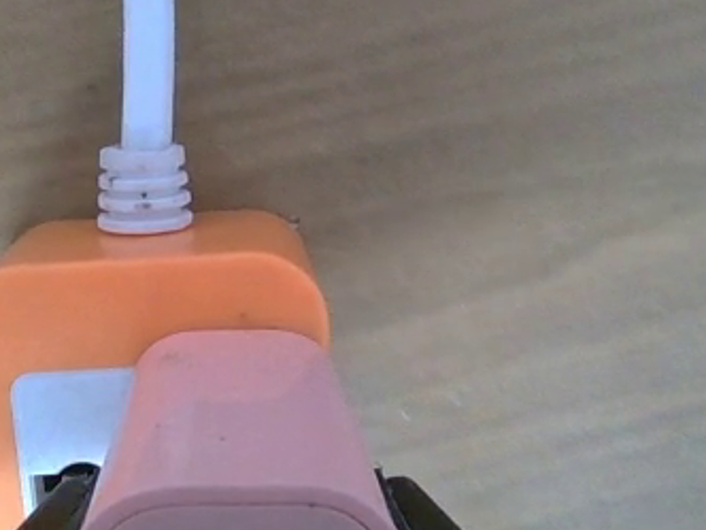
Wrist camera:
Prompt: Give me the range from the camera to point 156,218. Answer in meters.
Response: Around 0.109 meters.

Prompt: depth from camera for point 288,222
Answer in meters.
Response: Around 0.128 meters.

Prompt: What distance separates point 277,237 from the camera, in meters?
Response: Around 0.112 meters.

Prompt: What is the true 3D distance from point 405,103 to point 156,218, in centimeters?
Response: Around 4.5 centimeters.

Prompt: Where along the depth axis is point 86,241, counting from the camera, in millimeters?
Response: Around 108 millimeters.

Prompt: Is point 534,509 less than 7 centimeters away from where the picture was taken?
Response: No.

